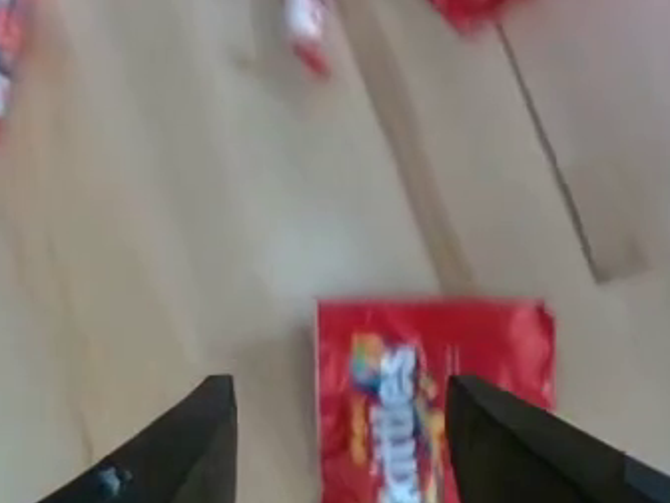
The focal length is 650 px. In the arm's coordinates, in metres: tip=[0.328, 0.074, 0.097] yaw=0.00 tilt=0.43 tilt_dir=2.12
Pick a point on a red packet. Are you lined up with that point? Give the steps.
Red packet: pixel (395, 344)
Going straight down, the gripper lands at: (404, 361)
Offset right in the image ≈ -0.003 m
Offset up in the image ≈ 0.005 m
Image right, in the arm's axes = (cos(yaw), sin(yaw)) = (cos(0.00), sin(0.00)) = (1.000, 0.000)
Image up, in the arm's axes = (-sin(yaw), cos(yaw)) = (0.000, 1.000)
Move = offset right × image right + offset up × image up = -0.003 × (1.000, 0.000) + 0.005 × (0.000, 1.000) = (-0.003, 0.005) m
Target = tip + move = (0.328, 0.074) + (-0.003, 0.005) = (0.325, 0.079) m
Length of the move = √((-0.003)² + 0.005²) = 0.006 m
Lined up (within 0.02 m)? 0.006 < 0.02, so yes
